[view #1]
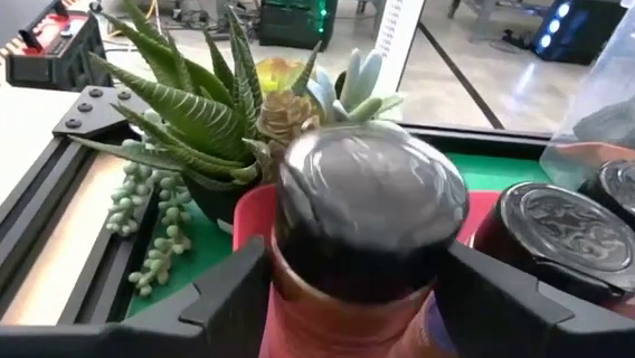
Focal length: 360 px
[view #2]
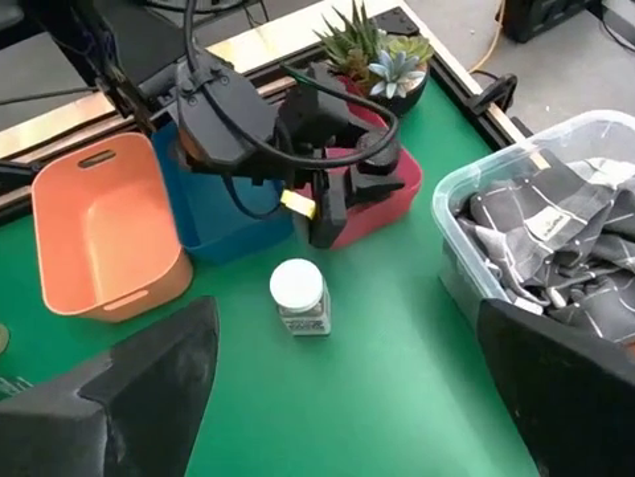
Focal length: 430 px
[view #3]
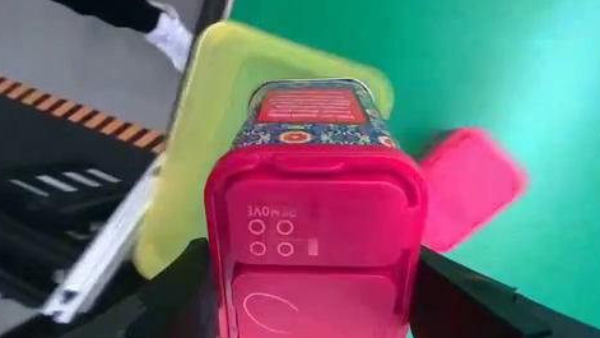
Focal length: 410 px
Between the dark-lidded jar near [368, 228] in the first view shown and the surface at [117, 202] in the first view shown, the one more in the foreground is the dark-lidded jar near [368, 228] in the first view shown.
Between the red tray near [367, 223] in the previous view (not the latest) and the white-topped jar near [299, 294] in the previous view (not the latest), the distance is 14.9 cm.
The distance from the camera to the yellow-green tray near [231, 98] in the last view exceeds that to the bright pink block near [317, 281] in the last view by 17.8 cm.
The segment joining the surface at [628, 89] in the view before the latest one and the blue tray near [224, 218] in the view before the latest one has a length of 183.8 cm.
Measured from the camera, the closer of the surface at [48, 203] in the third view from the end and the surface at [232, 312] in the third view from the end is the surface at [232, 312] in the third view from the end.
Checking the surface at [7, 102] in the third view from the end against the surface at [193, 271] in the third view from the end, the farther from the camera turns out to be the surface at [7, 102] in the third view from the end.
